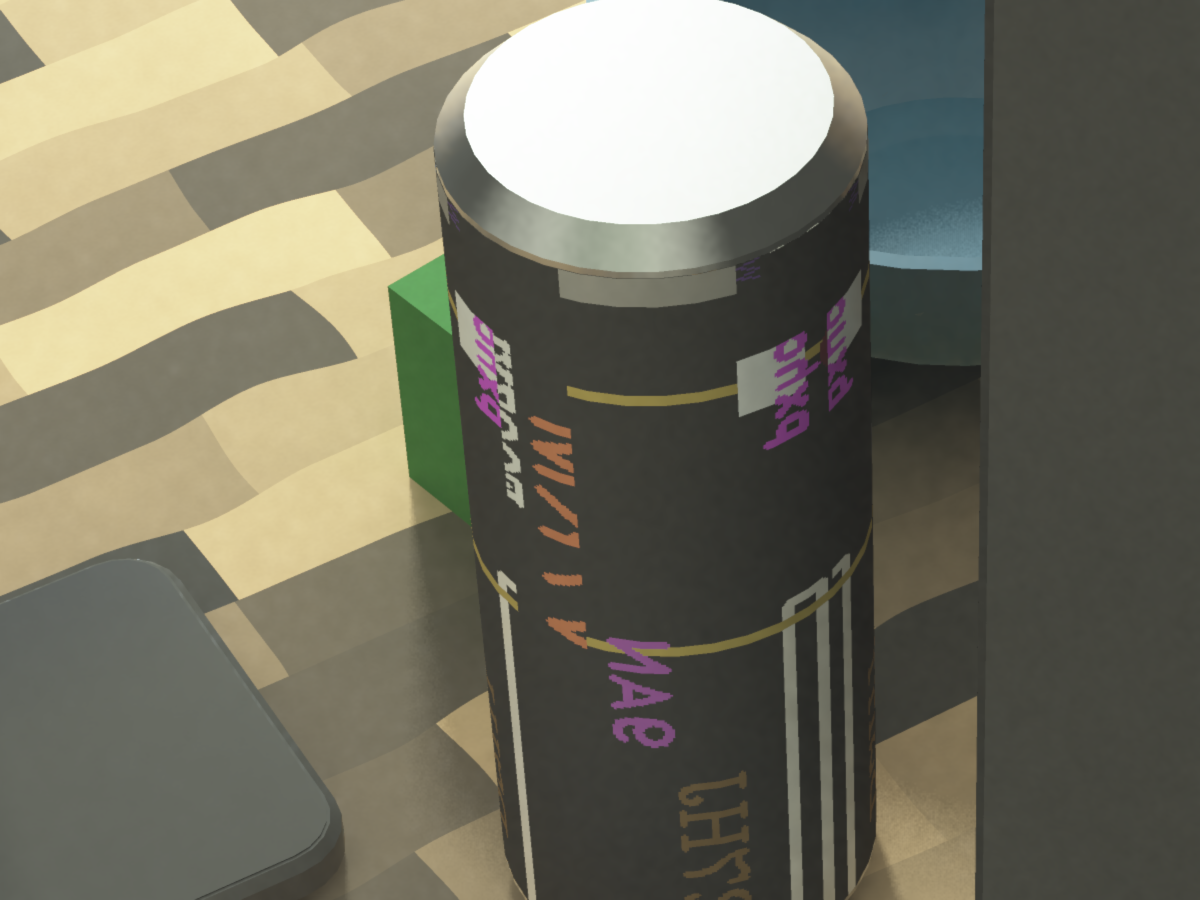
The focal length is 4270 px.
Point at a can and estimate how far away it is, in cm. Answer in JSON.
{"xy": [668, 449], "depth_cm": 52.1}
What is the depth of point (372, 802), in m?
0.619
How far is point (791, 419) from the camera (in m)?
0.525
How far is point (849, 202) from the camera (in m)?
0.514
